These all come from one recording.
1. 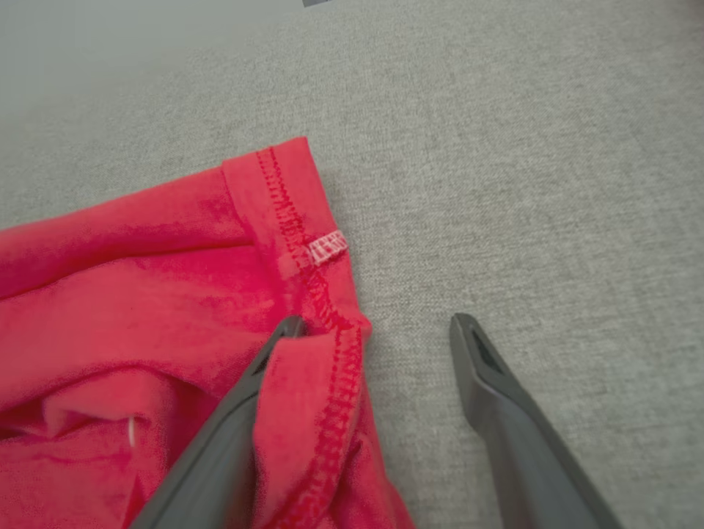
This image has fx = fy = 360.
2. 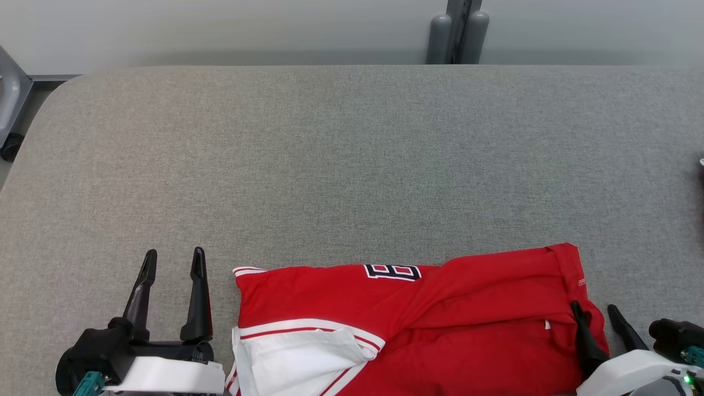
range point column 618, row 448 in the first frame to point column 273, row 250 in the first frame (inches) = 4
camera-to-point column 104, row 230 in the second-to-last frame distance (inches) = 5
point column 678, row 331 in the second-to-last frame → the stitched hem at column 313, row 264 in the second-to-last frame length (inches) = 4
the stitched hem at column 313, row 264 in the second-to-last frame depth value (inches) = 4
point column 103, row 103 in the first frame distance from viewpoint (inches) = 10
